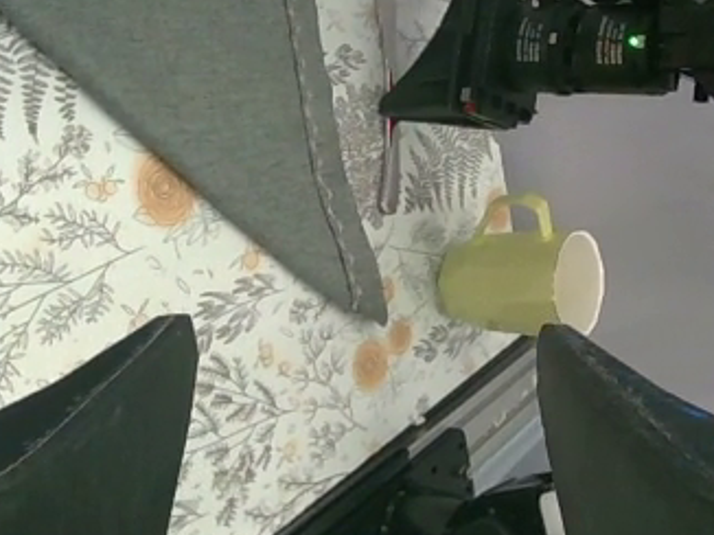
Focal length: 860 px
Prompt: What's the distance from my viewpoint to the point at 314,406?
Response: 23.2 inches

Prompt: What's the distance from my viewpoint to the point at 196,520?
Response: 20.2 inches

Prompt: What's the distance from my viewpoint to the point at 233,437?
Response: 21.0 inches

